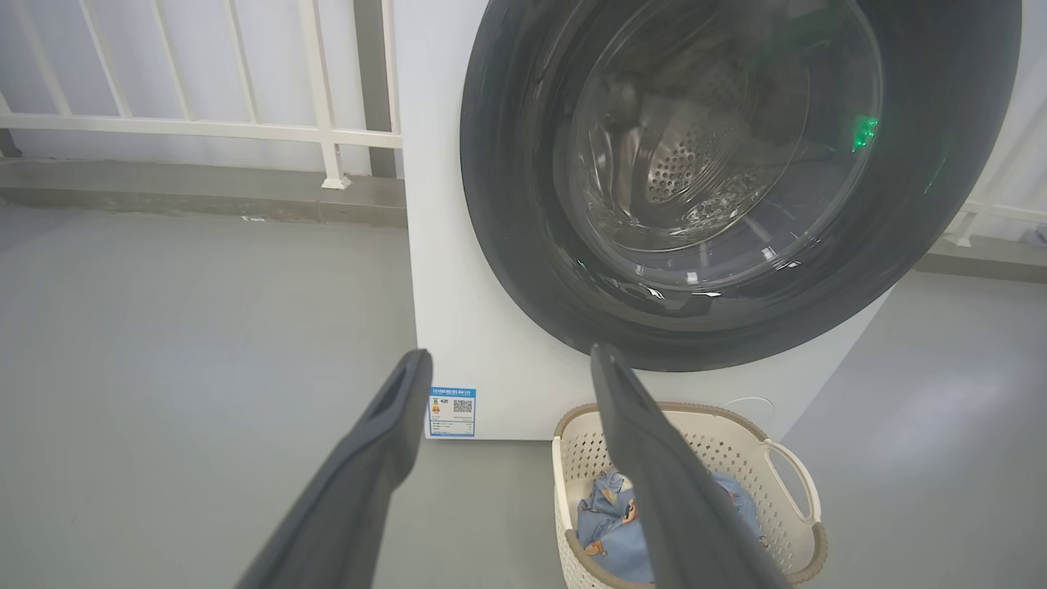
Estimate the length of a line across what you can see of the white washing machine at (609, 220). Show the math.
Real size ≈ 51.7 cm
Endpoints: (409, 220), (950, 220)
Apparent size = 950 − 409 = 541 px
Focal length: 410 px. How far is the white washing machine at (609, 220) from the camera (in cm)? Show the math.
Distance = focal length × real size ÷ apparent size = 410 × 51.7 ÷ 541 = 39.2 cm
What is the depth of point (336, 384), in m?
0.68
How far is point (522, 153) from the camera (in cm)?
35.3
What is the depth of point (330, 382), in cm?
68.0
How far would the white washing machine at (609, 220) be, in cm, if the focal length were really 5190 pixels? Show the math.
Distance = focal length × real size ÷ apparent size = 5190 × 51.7 ÷ 541 = 496.0 cm
